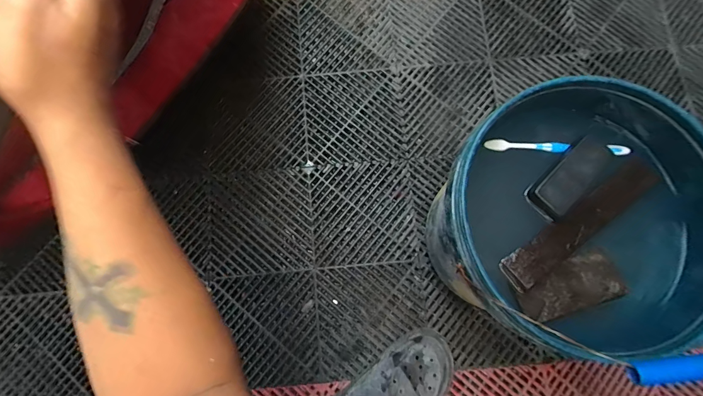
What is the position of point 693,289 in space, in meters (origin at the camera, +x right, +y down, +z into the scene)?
(0.432, 0.116, 0.471)

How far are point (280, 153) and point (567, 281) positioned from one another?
1.775 ft

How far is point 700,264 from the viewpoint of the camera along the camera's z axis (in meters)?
0.495

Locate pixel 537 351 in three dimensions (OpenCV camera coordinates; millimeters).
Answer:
(344, 284, 691)

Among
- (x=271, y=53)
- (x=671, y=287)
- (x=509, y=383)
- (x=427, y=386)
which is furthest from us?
(x=271, y=53)

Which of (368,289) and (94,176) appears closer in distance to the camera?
(94,176)

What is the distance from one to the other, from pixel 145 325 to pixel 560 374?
28.87 inches

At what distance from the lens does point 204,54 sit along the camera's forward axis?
0.541 m

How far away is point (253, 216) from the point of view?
0.736 metres

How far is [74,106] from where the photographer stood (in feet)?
0.759

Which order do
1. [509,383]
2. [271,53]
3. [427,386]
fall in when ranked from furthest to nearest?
[271,53], [509,383], [427,386]

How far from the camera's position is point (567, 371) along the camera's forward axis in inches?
27.45

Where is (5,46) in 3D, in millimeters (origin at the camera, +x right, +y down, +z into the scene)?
(-193, -84, 207)

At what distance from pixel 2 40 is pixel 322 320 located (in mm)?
598

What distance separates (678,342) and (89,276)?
568 mm

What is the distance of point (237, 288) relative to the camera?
709 millimetres

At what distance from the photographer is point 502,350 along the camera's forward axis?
2.266 feet

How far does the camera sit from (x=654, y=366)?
0.344 metres

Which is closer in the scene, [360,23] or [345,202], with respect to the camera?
[345,202]

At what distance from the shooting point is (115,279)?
256mm

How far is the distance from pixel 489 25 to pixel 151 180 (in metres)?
0.791

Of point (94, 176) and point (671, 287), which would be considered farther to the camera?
point (671, 287)

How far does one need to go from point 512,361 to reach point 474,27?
0.695 m
